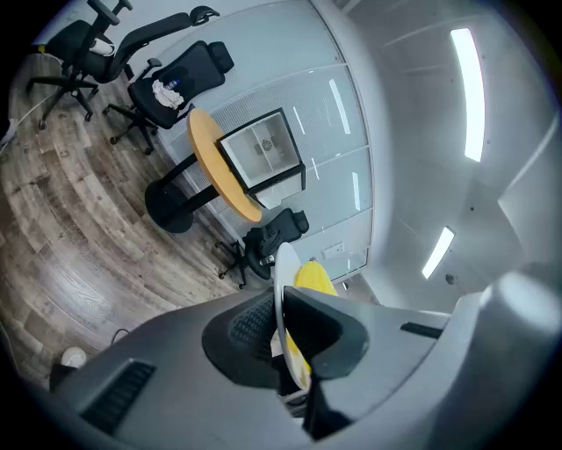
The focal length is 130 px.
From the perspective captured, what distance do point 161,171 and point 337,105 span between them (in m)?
2.074

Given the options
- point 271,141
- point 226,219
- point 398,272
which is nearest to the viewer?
point 271,141

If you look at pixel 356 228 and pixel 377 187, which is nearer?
pixel 377 187

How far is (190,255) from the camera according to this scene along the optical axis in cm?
106.2

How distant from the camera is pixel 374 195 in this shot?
201.0 centimetres

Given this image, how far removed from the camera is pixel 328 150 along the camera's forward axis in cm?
150.0

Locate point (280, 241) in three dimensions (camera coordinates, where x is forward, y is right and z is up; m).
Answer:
(1.619, -0.003, -0.216)

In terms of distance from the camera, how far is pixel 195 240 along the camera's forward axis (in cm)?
120.3

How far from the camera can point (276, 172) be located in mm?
923

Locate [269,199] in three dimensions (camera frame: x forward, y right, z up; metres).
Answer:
(1.083, -0.097, 0.205)

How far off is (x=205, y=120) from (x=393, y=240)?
430.4 centimetres

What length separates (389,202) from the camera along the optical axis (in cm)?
216.8

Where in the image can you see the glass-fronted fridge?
[262,150]

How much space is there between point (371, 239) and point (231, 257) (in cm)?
291.3

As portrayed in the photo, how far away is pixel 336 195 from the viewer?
188.6cm

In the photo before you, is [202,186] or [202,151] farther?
[202,186]

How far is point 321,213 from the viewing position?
79.40 inches

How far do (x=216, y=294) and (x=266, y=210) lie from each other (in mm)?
1191
